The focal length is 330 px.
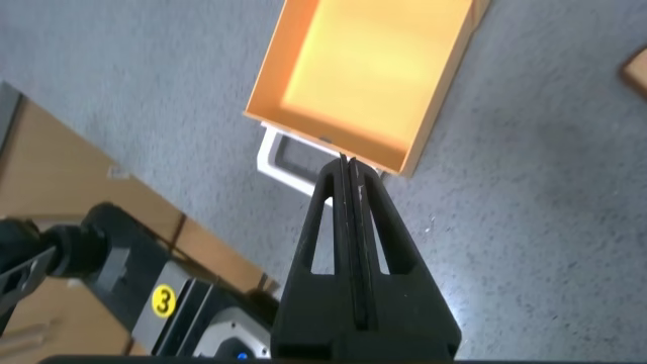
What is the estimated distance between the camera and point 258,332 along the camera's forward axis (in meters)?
0.461

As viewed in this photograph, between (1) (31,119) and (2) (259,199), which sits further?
(1) (31,119)

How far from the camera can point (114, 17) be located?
59.7 centimetres

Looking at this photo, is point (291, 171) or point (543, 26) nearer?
point (543, 26)

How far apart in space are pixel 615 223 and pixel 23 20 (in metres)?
1.112

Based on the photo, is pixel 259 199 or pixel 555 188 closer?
pixel 555 188

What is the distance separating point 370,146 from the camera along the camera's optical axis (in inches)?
14.67

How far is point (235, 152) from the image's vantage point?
456 millimetres

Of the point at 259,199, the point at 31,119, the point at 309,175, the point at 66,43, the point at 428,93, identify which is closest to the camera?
the point at 428,93

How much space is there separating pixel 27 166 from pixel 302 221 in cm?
93.0

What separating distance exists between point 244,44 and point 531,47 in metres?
0.352

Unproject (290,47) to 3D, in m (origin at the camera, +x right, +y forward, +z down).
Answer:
(-0.036, 0.395, -0.167)

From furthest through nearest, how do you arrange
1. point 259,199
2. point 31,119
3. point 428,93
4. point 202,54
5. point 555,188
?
point 31,119
point 202,54
point 259,199
point 428,93
point 555,188

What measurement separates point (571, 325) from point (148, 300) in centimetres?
55.3

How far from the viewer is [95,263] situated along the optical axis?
551mm

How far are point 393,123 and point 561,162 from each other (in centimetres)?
16.1

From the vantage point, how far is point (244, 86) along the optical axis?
45.8 centimetres

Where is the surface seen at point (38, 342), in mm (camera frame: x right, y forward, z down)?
(-991, 1142, 550)

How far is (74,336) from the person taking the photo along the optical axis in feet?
4.085

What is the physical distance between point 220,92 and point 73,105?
0.371m

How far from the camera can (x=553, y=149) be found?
0.301 m

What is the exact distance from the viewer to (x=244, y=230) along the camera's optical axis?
439 mm

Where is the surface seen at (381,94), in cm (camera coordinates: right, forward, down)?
(6.9, 37.2, -10.3)
